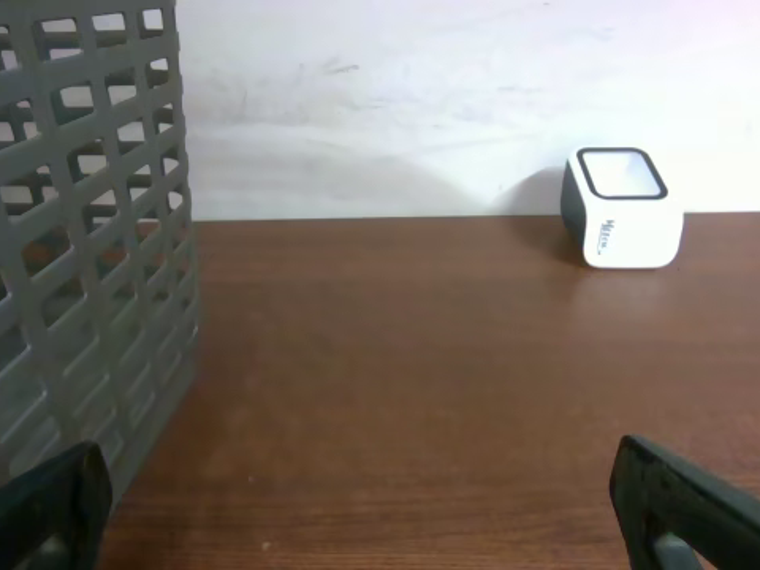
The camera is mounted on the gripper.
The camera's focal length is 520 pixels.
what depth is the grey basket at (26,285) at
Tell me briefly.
0.183 m from the camera.
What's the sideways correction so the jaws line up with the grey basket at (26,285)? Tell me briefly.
0.120 m to the left or so.
